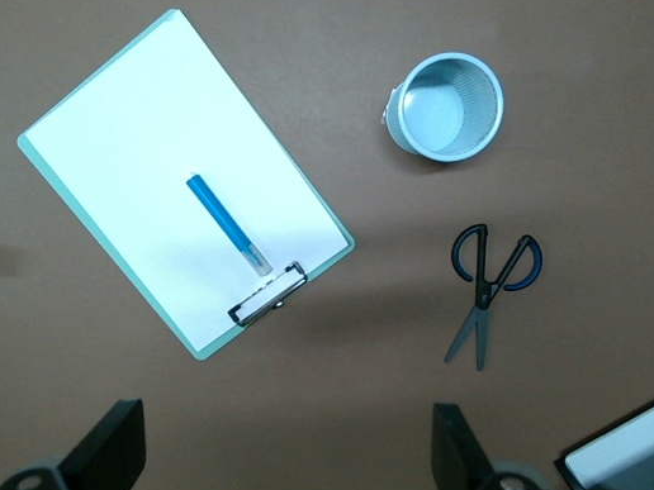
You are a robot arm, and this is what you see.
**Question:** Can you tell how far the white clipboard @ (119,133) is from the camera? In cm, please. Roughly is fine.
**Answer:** Estimated at 51 centimeters.

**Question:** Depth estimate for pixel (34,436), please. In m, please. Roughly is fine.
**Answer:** The depth is 0.57 meters.

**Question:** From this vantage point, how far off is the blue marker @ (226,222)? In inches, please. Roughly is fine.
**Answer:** I'd say 20 inches.

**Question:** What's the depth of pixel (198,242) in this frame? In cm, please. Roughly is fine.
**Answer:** Approximately 53 centimeters.

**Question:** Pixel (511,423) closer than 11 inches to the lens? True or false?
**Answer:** false

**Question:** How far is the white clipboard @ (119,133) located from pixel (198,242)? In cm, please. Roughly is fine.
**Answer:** 14 centimeters or so.

